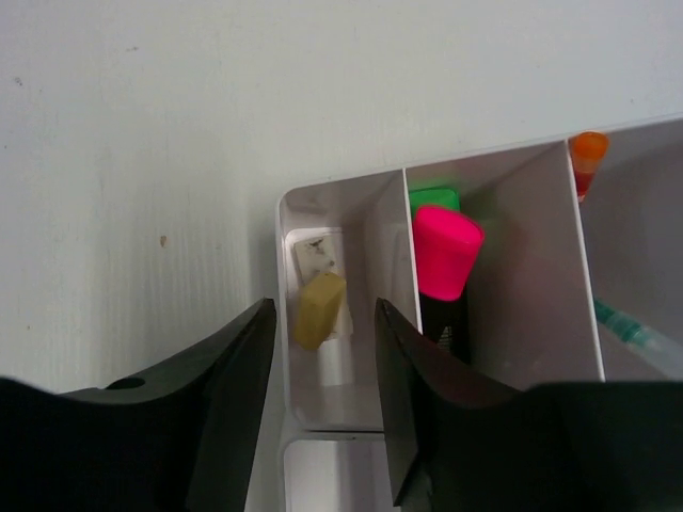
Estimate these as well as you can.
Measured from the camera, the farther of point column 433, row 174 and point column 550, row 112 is point column 550, row 112.
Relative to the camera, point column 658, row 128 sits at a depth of 0.134 m.
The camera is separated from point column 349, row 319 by 0.229 m.
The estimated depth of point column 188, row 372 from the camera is 0.083 m.
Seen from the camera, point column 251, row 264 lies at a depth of 0.232 m.
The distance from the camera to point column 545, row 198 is 0.149 m.
